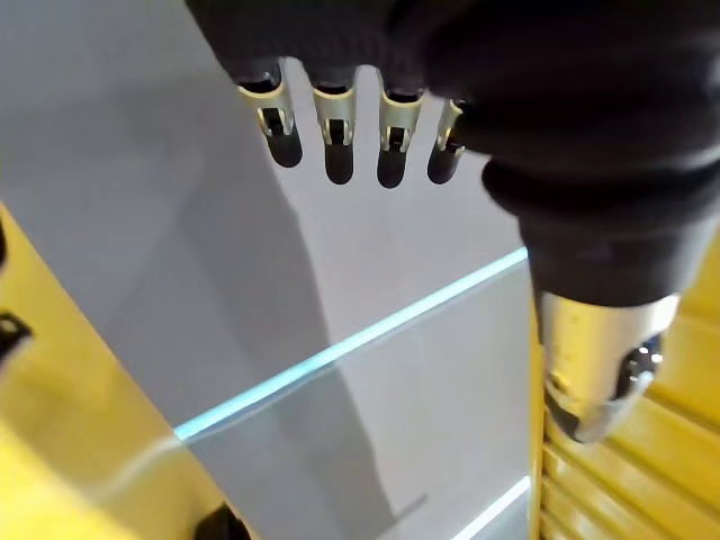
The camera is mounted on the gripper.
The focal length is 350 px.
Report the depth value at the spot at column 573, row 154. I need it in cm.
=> 6 centimetres.
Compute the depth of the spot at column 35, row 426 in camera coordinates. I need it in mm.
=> 157 millimetres.
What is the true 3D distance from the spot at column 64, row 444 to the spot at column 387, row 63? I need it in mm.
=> 203 millimetres.
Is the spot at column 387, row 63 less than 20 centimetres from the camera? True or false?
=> True.
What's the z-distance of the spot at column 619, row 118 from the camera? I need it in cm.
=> 6 centimetres.
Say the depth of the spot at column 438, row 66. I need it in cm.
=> 7 centimetres.
